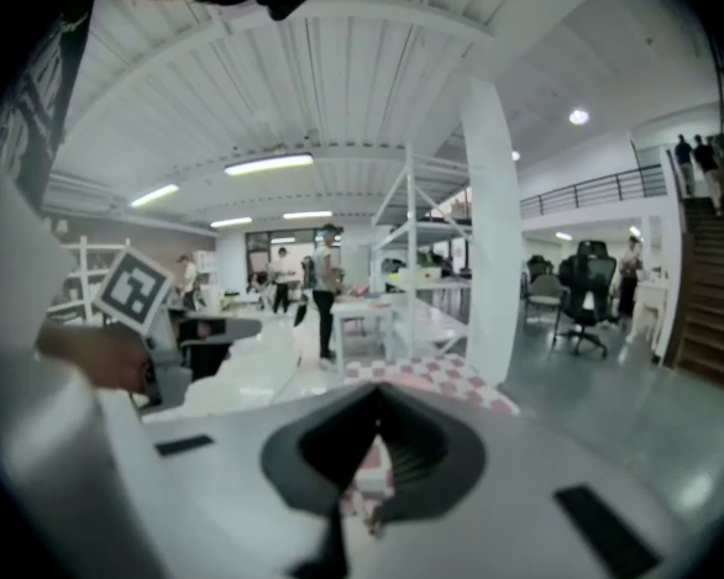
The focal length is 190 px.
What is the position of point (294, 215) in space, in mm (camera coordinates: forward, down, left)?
(4317, -1819, 1674)

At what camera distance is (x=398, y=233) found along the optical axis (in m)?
1.40

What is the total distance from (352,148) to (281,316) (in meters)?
3.88

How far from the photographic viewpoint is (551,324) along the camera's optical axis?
1.99 m

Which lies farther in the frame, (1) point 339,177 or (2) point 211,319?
(1) point 339,177

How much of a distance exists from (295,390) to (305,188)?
3765 mm

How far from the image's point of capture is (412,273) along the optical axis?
1.16 meters

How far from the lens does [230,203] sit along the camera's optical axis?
150.63 inches

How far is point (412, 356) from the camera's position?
1234 millimetres

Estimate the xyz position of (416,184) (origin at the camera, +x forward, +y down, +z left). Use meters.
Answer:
(1.395, -0.887, -0.447)

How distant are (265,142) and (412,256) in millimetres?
2530

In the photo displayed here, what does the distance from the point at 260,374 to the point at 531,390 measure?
2.70 m

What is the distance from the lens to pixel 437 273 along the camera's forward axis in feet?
4.43

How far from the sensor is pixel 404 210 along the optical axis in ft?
6.89

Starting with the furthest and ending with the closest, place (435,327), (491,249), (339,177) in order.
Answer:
(339,177) > (435,327) > (491,249)

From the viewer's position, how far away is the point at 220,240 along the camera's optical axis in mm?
5105

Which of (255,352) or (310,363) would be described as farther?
(255,352)

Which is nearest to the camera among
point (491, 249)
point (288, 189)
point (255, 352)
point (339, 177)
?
point (491, 249)

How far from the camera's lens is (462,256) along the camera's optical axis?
5946 millimetres

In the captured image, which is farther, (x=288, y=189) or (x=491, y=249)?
(x=288, y=189)

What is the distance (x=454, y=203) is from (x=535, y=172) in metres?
3.27

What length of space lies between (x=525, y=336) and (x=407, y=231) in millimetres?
2152

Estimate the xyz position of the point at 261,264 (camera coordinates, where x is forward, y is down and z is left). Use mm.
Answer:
(5131, -725, 2957)
